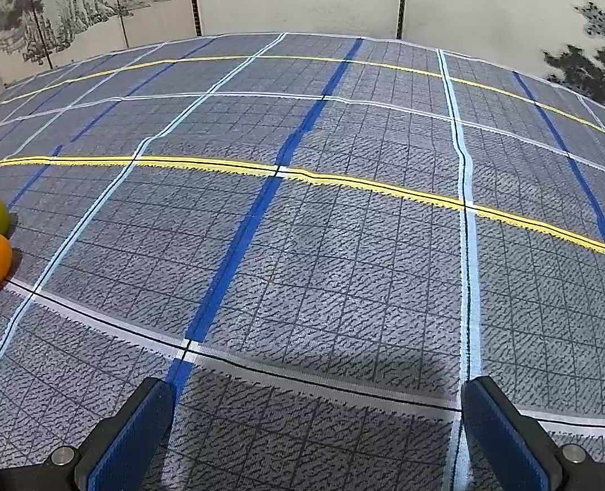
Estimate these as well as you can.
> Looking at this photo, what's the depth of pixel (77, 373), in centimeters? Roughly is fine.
Close to 11 cm.
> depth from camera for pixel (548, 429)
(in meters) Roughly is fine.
The depth is 0.09 m.
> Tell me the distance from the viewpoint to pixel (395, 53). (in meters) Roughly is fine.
0.35 m.
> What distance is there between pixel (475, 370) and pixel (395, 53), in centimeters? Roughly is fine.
About 37 cm, straight-line.
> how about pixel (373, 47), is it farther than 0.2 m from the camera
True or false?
True.
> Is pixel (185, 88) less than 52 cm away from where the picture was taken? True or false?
True.
